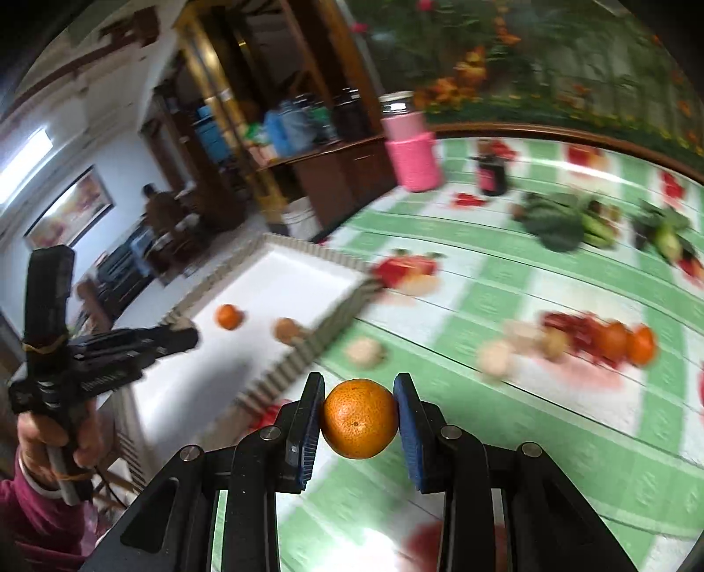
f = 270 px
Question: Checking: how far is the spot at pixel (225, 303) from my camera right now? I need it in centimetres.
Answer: 35.7 centimetres.

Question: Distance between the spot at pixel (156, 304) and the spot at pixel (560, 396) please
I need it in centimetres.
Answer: 357.9 centimetres.

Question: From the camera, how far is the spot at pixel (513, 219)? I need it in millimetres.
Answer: 307 millimetres.

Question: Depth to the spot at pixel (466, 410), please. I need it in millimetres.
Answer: 173 millimetres.

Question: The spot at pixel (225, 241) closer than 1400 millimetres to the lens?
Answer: No.

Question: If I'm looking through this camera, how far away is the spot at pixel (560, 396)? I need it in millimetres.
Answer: 148 millimetres.

